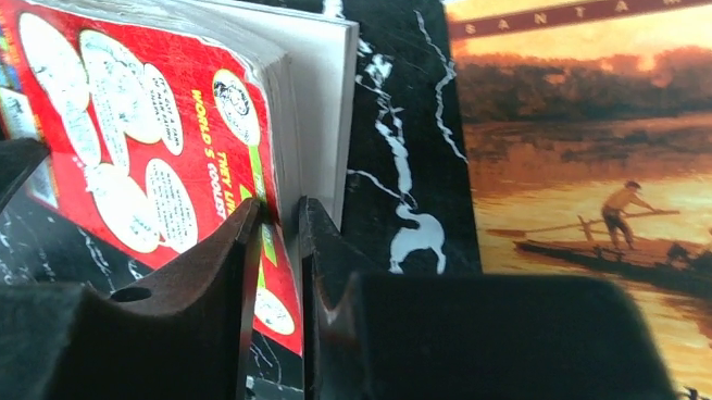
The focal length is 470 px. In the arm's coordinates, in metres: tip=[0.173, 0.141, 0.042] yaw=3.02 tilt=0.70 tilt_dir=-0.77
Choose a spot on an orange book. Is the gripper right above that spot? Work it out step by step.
Orange book: at (607, 48)
Where the gripper would land: (282, 205)
Offset right in the picture: about 0.075 m
Offset up in the picture: about 0.060 m
Picture right, in the arm's axes = (cos(yaw), sin(yaw)) = (cos(3.02), sin(3.02)) = (-0.993, 0.121)
Picture up, in the arm's axes = (-sin(yaw), cos(yaw)) = (-0.121, -0.993)
Move = offset right * picture right + offset up * picture up = 0.075 * (-0.993, 0.121) + 0.060 * (-0.121, -0.993) = (-0.082, -0.051) m
New position = tip + move = (0.173, 0.141) + (-0.082, -0.051) = (0.091, 0.090) m
Length of the move = sqrt((-0.082)^2 + (-0.051)^2) = 0.097 m
Lined up (within 0.02 m)? 0.097 >= 0.02, so no
